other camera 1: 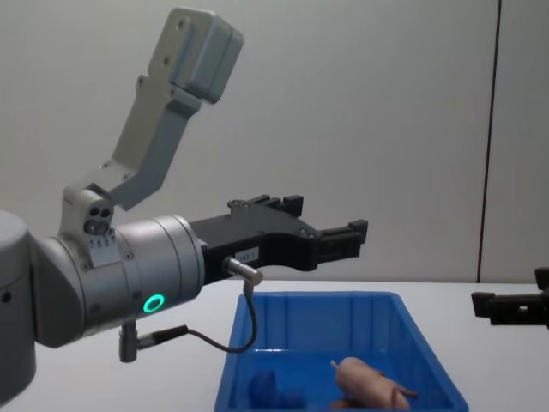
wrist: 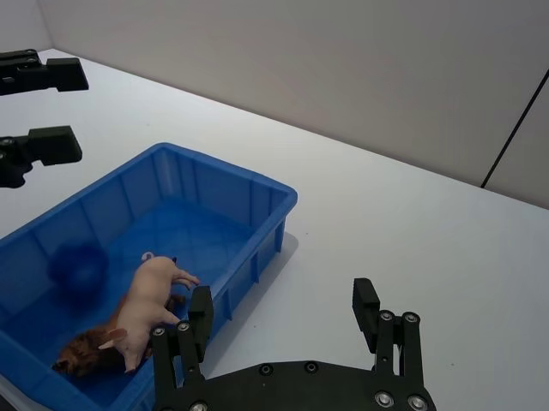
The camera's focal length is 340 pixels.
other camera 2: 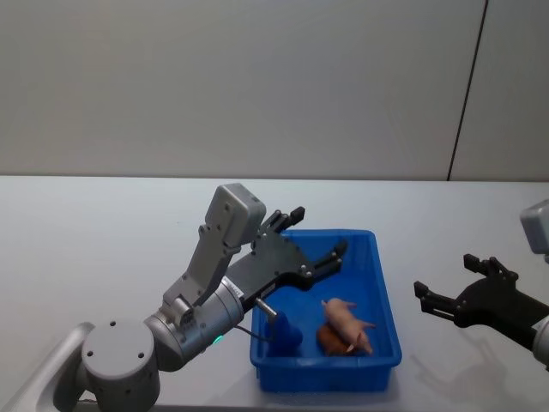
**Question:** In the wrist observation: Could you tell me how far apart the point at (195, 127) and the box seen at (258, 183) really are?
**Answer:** 10.5 inches.

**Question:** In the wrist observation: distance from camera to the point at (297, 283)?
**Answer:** 13.3 inches.

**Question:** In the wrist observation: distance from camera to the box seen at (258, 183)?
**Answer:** 13.7 inches.

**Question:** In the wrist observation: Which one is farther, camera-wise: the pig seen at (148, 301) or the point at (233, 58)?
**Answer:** The point at (233, 58).

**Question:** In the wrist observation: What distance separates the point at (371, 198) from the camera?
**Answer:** 17.6 inches.

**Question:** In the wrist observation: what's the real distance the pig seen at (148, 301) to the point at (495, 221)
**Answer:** 16.4 inches.

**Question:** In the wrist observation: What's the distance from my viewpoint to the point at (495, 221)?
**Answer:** 16.7 inches.

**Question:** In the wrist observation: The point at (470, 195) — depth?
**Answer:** 18.3 inches.

